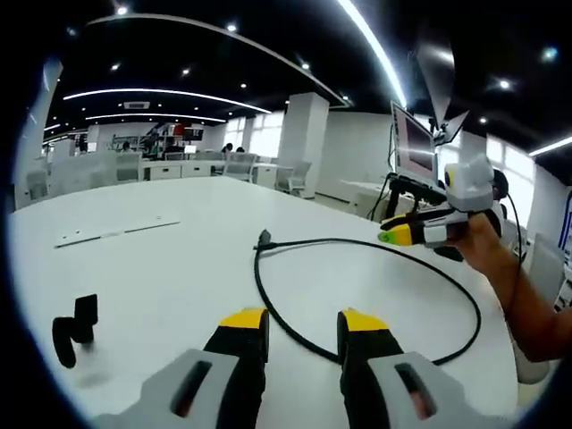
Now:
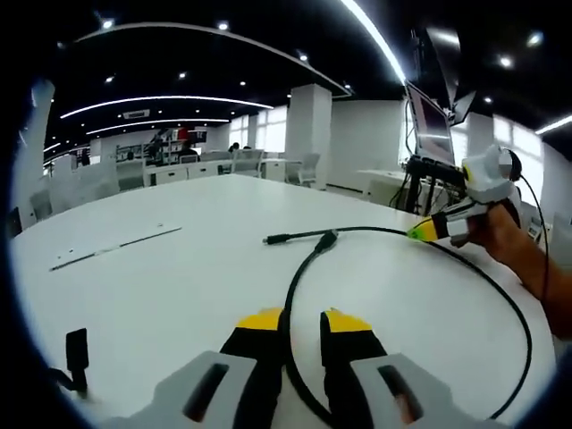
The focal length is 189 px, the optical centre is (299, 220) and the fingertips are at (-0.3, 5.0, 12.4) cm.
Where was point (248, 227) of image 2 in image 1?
[239, 230]
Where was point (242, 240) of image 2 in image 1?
[233, 242]
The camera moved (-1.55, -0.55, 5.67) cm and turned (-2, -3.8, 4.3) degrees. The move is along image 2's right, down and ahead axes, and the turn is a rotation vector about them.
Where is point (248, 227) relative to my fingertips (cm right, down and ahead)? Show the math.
In image 1: (239, 230)
Lens distortion: small
With the camera's turn undone = (239, 230) rotated by (2, 3.8, -4.3) degrees = (253, 227)
Disparity in x = 253 − 248 = 5 px, too small to triangulate
Depth ≈ 29.9 cm
Right of the camera ≈ -8.4 cm
Down from the camera ≈ 1.1 cm
From the fingertips = (right, down, depth) − fingertips = (-8.4, 1.1, 29.9) − (-0.3, 5.0, 12.4) = (-8.1, -3.9, 17.5) cm
Would the fingertips close on that exact spot? no
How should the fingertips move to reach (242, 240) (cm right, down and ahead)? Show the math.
In image 1: (233, 242)
Lens distortion: small
With the camera's turn undone = (233, 242) rotated by (2, 3.8, -4.3) degrees = (249, 239)
Disparity in x = 249 − 242 = 7 px, too small to triangulate
Depth ≈ 25.2 cm
Right of the camera ≈ -7.8 cm
Down from the camera ≈ 2.8 cm
From the fingertips = (right, down, depth) − fingertips = (-7.8, 2.8, 25.2) − (-0.3, 5.0, 12.4) = (-7.5, -2.2, 12.8) cm
Would the fingertips close on that exact spot? no
